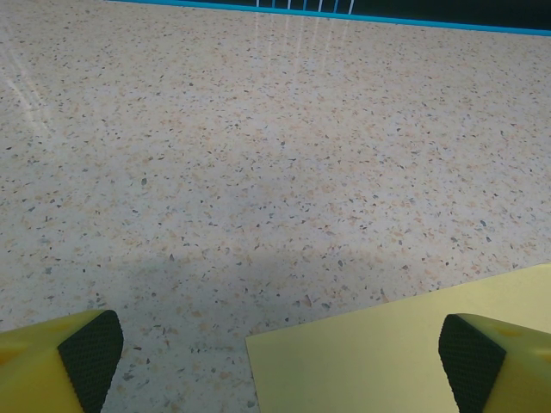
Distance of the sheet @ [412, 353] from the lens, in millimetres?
~157 mm

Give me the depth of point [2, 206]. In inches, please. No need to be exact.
~7 in

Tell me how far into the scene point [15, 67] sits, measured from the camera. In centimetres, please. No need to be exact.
~27 cm

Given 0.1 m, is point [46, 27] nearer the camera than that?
No

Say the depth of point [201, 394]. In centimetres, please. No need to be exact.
~14 cm

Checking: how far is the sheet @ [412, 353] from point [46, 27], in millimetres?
~397 mm

